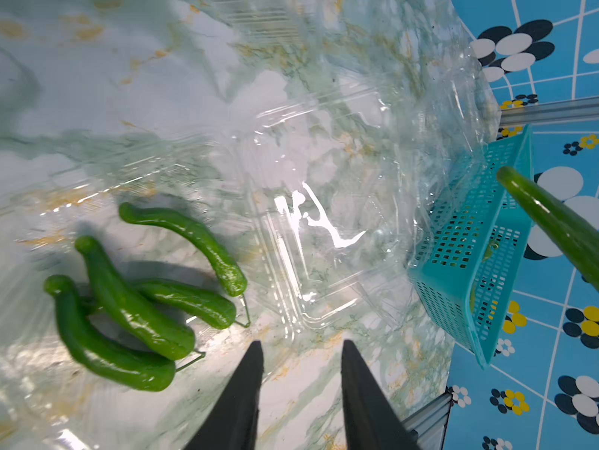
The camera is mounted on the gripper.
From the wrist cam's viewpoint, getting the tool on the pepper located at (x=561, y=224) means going up.
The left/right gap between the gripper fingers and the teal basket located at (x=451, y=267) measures 22.0 cm to the right.
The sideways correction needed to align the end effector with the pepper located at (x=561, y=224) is 15.9 cm to the right.
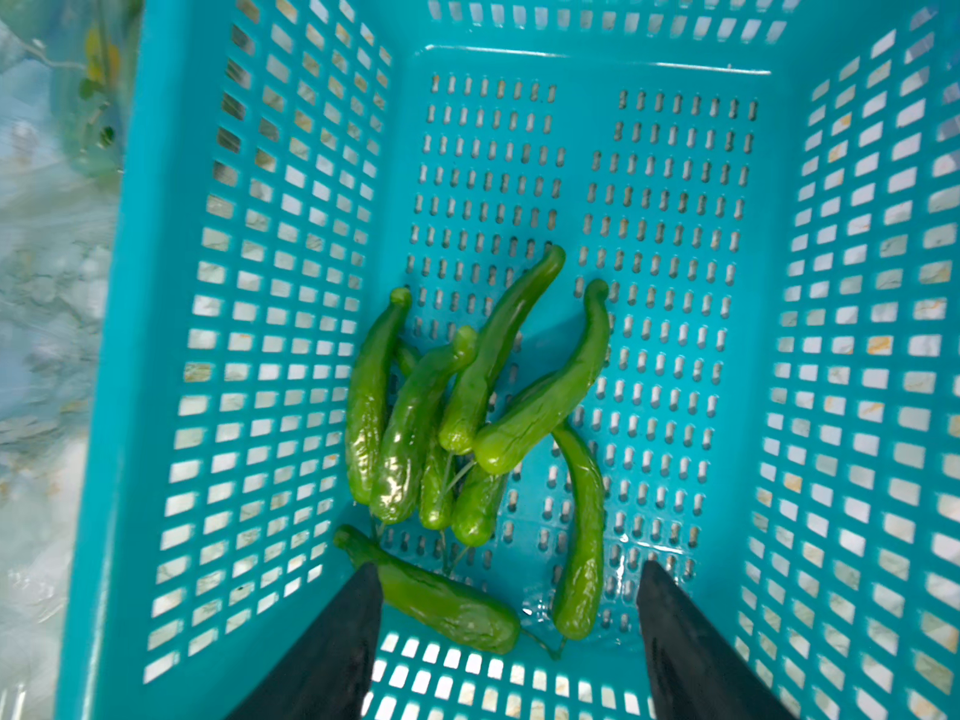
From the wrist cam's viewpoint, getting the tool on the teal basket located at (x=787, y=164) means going up.
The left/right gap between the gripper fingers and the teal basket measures 13.7 cm to the right.
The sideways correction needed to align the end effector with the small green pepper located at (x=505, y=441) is 0.3 cm to the right.
